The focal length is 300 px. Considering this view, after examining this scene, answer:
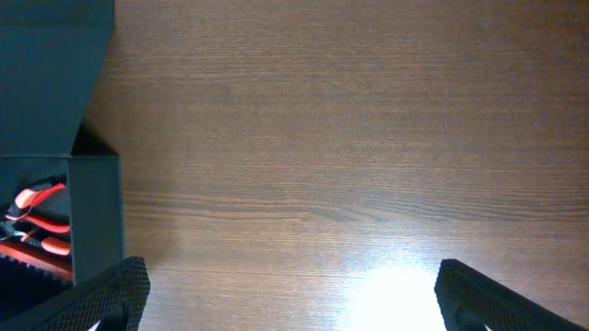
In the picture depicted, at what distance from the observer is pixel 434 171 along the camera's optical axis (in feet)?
1.197

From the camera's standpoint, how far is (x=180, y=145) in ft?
1.234

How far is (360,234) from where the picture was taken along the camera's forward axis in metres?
0.374

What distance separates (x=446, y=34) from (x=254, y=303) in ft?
1.348

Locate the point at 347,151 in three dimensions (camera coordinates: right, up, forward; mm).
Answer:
(68, 16, 368)

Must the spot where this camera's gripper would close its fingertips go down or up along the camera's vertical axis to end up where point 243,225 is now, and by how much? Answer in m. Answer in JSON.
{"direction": "down", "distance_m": 0.043}

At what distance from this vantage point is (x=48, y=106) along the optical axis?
1.053ft

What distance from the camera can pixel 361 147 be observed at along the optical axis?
0.367 metres

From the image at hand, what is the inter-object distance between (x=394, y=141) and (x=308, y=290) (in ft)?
0.712

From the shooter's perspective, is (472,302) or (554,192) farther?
(554,192)

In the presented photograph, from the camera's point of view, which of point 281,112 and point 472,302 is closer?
point 472,302

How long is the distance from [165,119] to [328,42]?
8.76 inches

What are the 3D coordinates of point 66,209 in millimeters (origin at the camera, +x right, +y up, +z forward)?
(-293, -58, 385)

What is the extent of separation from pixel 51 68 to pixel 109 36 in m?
0.076

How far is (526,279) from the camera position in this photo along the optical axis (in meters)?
0.369

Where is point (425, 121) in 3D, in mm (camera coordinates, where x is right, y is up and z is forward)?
(162, 52, 361)

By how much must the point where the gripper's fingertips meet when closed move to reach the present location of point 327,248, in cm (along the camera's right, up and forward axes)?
(4.5, -7.2, 28.2)

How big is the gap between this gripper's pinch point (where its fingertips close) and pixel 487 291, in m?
0.053

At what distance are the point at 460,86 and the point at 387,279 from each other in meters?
0.253

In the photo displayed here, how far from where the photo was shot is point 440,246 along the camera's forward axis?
37.1cm

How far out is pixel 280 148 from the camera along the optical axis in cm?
37.1

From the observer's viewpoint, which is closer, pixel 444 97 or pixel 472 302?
pixel 472 302

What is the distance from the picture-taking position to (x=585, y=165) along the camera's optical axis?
35.6 centimetres

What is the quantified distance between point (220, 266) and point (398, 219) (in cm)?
23.5

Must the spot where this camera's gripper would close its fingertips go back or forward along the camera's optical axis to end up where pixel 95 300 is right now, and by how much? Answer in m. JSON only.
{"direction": "back", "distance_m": 0.024}
